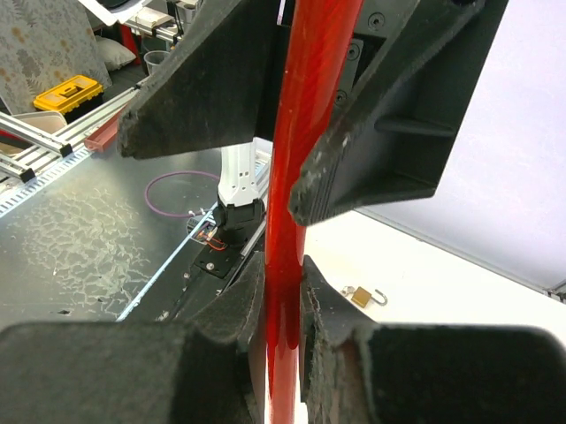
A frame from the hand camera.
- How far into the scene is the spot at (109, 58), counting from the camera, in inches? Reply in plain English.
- Seen from the camera, the spot at (109, 58) lies at a depth of 94.0 inches.
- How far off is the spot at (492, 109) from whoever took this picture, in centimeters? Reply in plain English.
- The spot at (492, 109) appears at a camera distance of 66.0 centimeters.
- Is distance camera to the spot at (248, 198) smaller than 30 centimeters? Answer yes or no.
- No.
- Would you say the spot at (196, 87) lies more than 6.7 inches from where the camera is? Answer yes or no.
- No.
